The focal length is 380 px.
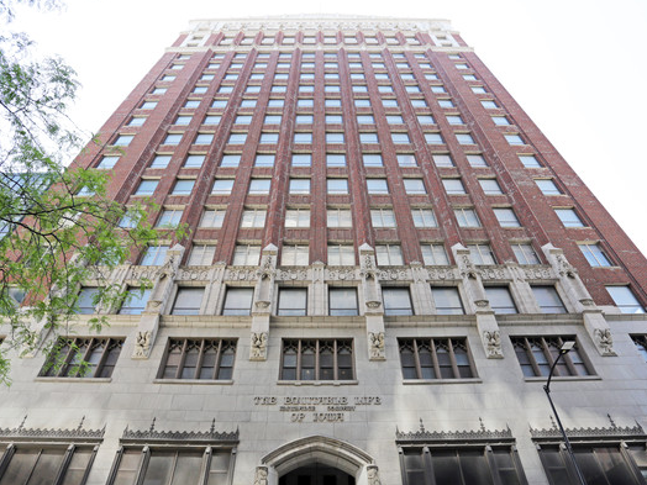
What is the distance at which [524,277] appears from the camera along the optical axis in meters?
23.5

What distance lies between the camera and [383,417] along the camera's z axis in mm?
17137

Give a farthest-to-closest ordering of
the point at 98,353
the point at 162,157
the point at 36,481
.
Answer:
the point at 162,157
the point at 98,353
the point at 36,481

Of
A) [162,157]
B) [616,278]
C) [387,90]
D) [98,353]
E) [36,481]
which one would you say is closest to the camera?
[36,481]

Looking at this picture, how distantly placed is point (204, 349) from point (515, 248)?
2083 centimetres

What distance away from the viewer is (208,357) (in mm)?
19458

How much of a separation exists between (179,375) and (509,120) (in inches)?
1435

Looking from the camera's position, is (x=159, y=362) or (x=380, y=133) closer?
(x=159, y=362)

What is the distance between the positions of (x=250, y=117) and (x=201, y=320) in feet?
77.6

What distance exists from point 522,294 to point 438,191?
10018 millimetres

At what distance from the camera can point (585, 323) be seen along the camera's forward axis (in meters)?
20.7

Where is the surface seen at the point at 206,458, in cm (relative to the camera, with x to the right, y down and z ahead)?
(-492, 909, 1582)

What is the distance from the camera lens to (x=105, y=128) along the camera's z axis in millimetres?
34966

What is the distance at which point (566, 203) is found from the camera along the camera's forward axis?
95.5 ft

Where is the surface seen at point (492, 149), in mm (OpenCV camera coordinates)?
(14467, -7962, 33447)

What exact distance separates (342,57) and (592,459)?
46272 mm

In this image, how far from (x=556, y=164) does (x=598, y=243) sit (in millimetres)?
8835

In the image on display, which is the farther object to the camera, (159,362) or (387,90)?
(387,90)

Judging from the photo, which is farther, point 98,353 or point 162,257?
point 162,257

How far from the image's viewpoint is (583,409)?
17718 millimetres

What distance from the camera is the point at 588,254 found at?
25751 millimetres

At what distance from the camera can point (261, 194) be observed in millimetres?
29082

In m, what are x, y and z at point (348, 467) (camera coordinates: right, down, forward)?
(1.08, 9.67, 16.31)
